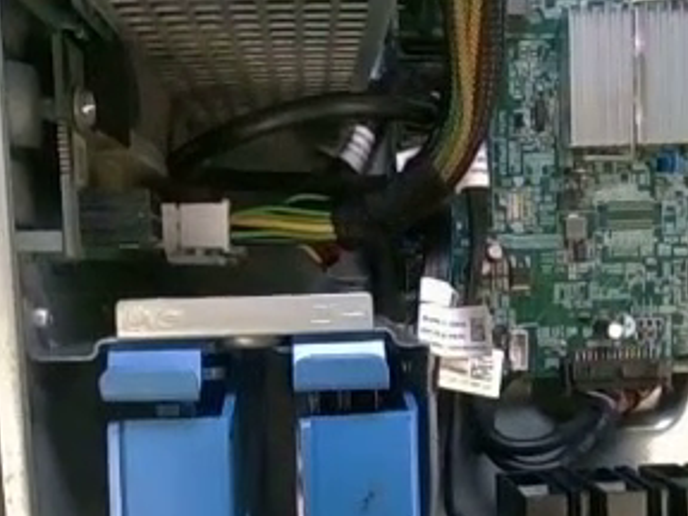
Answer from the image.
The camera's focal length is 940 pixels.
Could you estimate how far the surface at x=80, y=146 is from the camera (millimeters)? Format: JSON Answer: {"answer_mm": 183}
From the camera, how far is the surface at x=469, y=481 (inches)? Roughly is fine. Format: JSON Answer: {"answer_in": 12}
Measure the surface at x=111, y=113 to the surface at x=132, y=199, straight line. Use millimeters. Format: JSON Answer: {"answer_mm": 23}
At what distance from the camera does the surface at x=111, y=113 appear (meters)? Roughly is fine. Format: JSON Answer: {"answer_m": 0.19}
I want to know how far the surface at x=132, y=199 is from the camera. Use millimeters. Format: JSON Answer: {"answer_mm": 180}
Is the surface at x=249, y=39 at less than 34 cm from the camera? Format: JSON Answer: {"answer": true}
